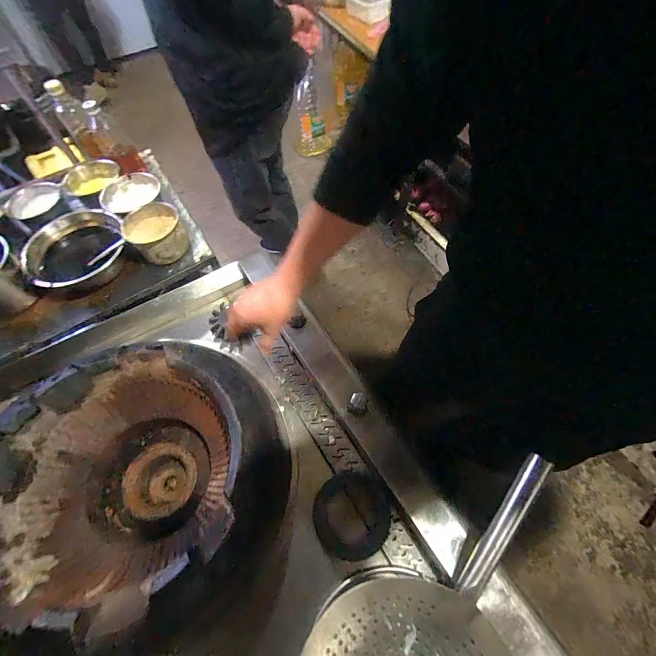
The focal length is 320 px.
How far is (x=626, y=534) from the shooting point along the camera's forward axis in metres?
1.101

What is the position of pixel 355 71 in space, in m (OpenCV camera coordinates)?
(0.168, -1.541, 1.946)

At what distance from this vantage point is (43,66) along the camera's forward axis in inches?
73.26

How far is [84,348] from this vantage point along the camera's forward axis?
2.193ft

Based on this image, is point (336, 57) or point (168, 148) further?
point (168, 148)

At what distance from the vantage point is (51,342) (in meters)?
0.651

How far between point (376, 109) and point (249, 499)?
2.117 feet

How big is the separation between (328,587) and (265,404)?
1.042ft

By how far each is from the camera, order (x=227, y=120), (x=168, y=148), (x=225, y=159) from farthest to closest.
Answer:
(x=168, y=148) > (x=225, y=159) > (x=227, y=120)

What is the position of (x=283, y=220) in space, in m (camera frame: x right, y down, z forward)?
(-0.182, -0.441, 1.326)

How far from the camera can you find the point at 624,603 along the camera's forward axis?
102.9cm

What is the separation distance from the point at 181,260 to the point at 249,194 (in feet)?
1.867

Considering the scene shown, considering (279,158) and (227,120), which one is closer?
(227,120)

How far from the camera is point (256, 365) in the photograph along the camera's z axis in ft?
2.259

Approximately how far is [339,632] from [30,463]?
546 millimetres

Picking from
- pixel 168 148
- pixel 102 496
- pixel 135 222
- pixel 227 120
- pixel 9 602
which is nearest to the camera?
pixel 9 602

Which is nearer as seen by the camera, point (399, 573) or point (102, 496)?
point (399, 573)

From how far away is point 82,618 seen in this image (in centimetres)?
40.2

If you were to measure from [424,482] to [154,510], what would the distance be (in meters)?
0.510

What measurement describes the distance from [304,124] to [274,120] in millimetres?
993

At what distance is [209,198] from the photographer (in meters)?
1.909

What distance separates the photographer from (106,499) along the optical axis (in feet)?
1.995

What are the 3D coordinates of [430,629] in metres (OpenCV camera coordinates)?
(0.142, 0.416, 0.447)
